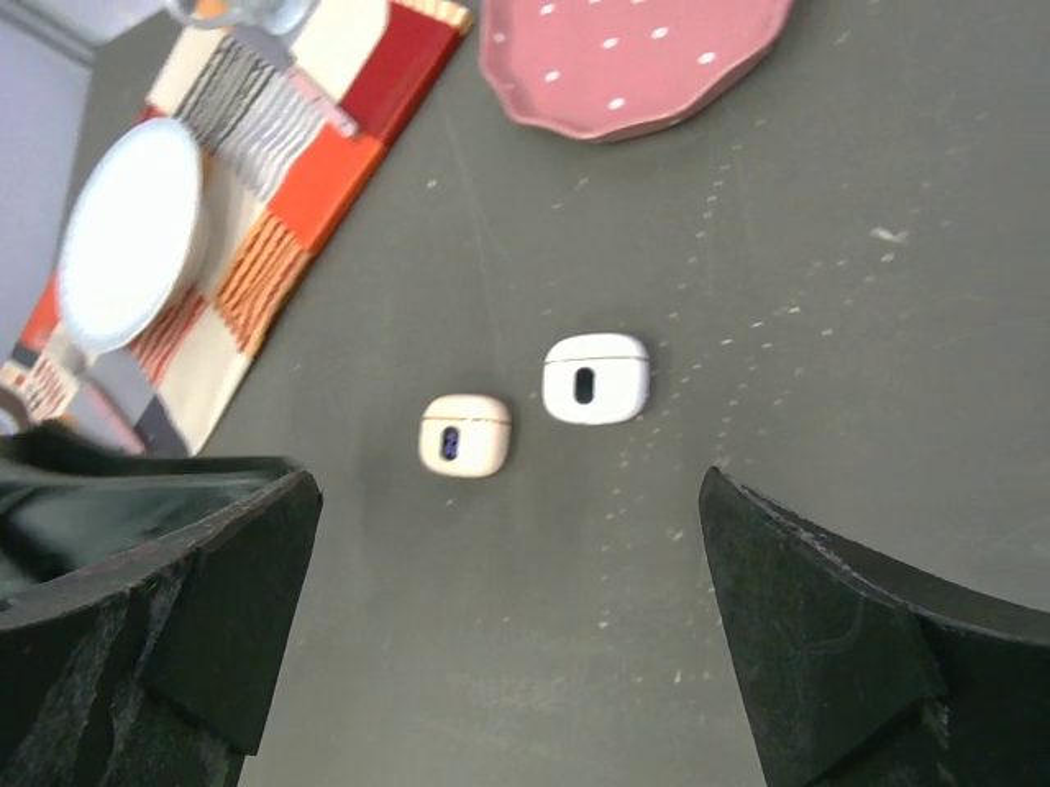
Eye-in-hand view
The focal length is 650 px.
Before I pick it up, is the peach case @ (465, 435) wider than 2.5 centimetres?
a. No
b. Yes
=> b. Yes
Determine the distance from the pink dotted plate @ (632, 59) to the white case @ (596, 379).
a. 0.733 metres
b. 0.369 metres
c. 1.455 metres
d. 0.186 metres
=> d. 0.186 metres
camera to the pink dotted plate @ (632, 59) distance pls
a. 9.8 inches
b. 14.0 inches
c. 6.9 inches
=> b. 14.0 inches
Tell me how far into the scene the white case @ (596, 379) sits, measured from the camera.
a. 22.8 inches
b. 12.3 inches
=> b. 12.3 inches
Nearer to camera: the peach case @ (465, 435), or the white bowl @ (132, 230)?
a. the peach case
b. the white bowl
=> a. the peach case
